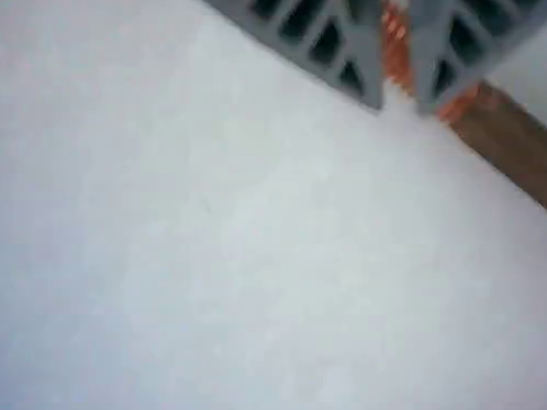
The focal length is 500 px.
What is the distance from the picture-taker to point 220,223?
17.1cm

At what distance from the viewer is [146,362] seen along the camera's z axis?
0.157 meters

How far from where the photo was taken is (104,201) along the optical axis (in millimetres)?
172

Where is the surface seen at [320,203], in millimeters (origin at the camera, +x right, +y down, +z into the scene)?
(16, 0, 174)

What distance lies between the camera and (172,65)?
7.44 inches

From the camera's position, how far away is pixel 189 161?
0.177 m

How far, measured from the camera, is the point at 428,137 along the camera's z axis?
0.600 feet

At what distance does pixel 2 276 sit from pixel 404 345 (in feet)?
0.439

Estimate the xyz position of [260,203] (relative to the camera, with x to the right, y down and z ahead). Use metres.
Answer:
(-0.004, 0.000, 0.174)

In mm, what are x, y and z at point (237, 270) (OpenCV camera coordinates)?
(-12, 22, 167)

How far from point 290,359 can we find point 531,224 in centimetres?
9.2

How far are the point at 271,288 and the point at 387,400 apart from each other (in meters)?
0.048

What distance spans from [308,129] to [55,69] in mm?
99

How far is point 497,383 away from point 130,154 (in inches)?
5.56

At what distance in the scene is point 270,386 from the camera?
6.16 inches

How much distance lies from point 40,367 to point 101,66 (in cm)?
11.0

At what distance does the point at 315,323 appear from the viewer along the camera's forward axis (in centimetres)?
16.2

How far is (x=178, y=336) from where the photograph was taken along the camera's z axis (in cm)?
16.0
